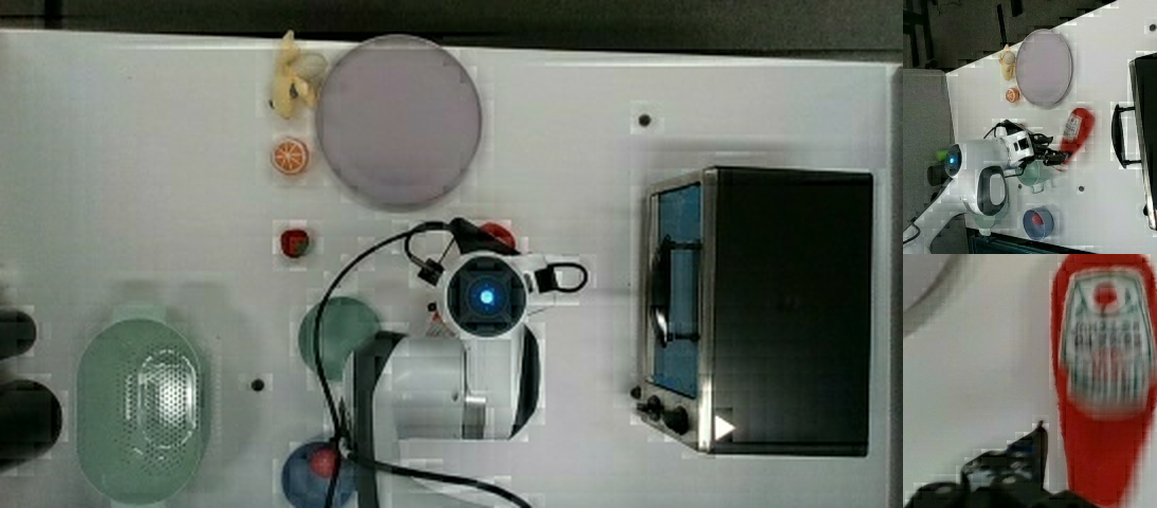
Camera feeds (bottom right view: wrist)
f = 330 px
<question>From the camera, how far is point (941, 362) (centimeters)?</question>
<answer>23 cm or so.</answer>
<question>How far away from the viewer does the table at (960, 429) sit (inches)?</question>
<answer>Estimated at 9 in.</answer>
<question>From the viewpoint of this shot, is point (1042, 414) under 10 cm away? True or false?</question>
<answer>false</answer>
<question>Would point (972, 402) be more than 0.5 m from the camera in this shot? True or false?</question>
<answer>false</answer>
